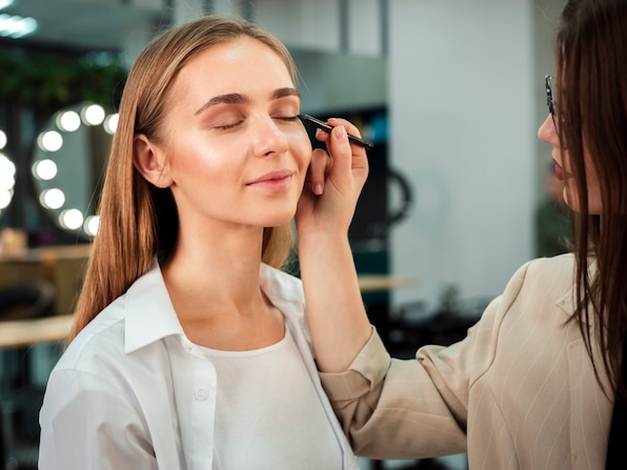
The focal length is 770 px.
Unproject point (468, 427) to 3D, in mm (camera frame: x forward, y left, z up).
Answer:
(1345, -270, -336)

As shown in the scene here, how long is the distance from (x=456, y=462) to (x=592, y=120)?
3.53 m

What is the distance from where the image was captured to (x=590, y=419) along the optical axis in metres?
1.25

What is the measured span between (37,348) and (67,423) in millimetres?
6492

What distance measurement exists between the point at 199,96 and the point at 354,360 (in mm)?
551

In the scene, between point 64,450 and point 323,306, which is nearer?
point 64,450

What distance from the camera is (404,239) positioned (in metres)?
7.66

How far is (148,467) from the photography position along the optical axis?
3.74ft

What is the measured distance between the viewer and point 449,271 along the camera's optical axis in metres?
7.50

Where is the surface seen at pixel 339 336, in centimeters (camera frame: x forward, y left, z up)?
(143, -5, -19)

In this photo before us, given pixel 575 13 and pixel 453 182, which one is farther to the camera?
pixel 453 182

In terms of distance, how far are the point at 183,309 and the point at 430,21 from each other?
645cm

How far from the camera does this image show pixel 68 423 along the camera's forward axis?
44.0 inches

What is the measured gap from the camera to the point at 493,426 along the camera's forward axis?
1.32 metres

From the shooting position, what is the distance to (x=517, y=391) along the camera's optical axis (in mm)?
1307

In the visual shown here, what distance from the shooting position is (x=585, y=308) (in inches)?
48.4

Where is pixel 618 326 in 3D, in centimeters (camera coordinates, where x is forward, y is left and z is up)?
(117, -46, -14)

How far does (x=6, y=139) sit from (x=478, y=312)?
512 cm

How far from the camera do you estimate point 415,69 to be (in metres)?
7.54

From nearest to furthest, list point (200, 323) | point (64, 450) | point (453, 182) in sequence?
point (64, 450)
point (200, 323)
point (453, 182)

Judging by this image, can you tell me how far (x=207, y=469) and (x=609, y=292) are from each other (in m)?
0.67

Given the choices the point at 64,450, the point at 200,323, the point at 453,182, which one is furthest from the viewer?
the point at 453,182

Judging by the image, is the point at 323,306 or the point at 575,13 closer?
the point at 575,13
